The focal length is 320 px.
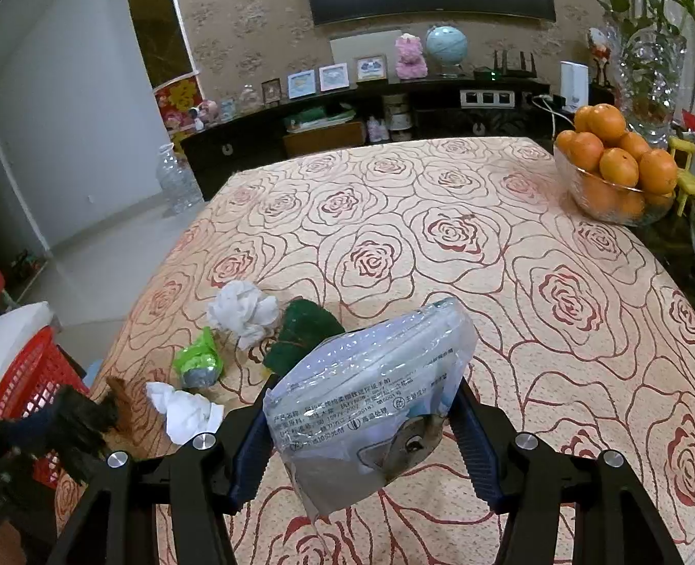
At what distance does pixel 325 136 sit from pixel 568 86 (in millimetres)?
1127

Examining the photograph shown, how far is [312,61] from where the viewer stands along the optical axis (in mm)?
1398

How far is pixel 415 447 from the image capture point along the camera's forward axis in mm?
94

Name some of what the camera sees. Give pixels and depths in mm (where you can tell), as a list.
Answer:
- white tissue wad [243,312]: 230 mm
- green wrapper [197,358]: 233 mm
- dark green packet [307,333]: 217 mm
- dark sideboard [369,119]: 1362 mm
- rose-patterned tablecloth [471,232]: 320 mm
- clear plastic packet [369,376]

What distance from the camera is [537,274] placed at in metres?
0.25

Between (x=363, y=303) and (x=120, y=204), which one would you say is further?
(x=120, y=204)

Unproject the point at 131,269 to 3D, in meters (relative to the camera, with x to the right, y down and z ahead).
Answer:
(-1.143, -0.088, 1.390)

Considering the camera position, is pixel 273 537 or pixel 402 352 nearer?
pixel 402 352

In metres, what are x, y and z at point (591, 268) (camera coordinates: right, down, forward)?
(0.237, -0.018, 0.243)

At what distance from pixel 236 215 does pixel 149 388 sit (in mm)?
321

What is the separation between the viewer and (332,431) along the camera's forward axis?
85 millimetres

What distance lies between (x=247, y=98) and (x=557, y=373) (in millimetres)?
1545

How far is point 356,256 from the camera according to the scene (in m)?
0.33

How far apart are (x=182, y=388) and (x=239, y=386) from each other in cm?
5.7

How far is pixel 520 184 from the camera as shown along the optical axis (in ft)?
1.27

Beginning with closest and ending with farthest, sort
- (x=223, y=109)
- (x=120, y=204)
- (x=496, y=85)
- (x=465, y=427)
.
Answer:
(x=465, y=427)
(x=496, y=85)
(x=223, y=109)
(x=120, y=204)

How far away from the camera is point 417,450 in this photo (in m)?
0.10

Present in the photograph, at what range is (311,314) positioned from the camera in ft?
0.73
